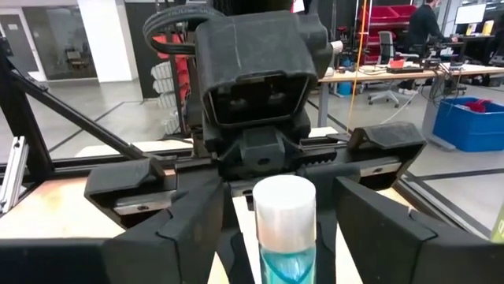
Distance from the fingertips to the white cap located at (282, 192): 18 mm.
